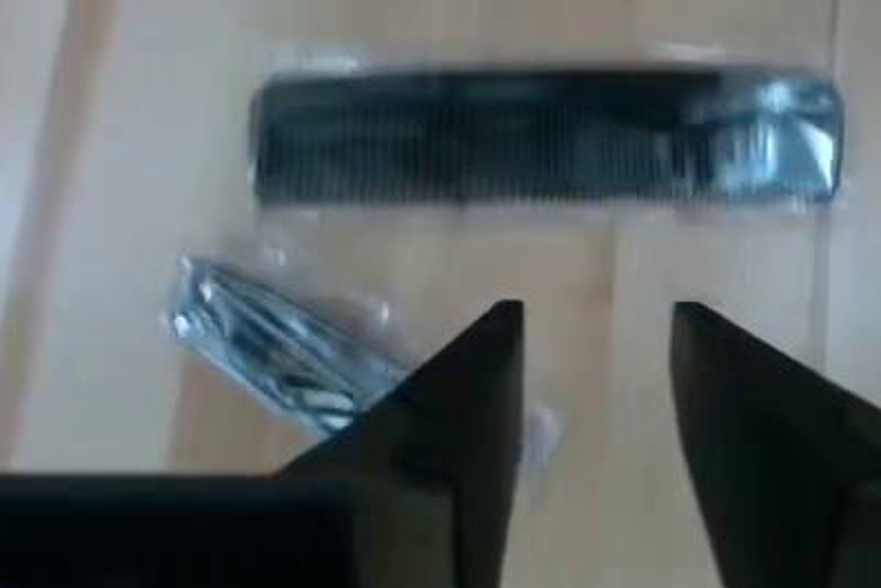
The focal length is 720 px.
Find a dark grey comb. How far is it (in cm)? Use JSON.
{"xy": [666, 134], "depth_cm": 15.1}
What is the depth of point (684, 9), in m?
0.16
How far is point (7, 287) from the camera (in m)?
0.15
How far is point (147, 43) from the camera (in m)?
0.16
